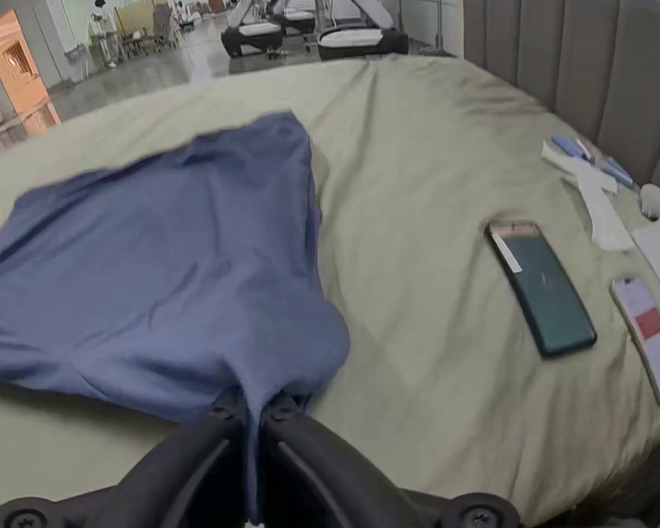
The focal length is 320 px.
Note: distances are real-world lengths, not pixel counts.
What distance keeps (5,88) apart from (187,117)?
815.9cm

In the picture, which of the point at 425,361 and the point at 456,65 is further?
the point at 456,65

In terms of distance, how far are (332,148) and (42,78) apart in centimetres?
813.8

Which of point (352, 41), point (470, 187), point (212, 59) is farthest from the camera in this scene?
point (212, 59)

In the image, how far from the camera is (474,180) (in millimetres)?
428

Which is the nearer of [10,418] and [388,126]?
[10,418]

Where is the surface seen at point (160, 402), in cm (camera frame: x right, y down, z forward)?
(-9.8, 8.6, 16.3)

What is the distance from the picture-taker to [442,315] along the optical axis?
288 mm

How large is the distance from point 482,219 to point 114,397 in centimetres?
41.0

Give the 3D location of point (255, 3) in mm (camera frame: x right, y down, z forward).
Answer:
(-682, -3094, 2918)

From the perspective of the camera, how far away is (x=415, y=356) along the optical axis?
10.29 inches

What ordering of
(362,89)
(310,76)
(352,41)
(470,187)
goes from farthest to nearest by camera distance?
(352,41) → (310,76) → (362,89) → (470,187)

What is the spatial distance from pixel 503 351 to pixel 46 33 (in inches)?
323.47

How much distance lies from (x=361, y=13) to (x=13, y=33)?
7.556 m

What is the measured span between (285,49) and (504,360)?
162.36 inches

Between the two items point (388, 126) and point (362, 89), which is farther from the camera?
point (362, 89)

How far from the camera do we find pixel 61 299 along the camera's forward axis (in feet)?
0.889

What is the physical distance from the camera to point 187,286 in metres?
0.274

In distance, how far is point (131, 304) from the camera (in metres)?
0.265

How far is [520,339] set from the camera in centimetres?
26.6

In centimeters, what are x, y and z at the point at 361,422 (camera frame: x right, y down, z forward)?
(2.8, 11.8, 22.6)

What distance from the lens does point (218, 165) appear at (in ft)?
1.452

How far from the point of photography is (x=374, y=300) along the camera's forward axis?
299mm
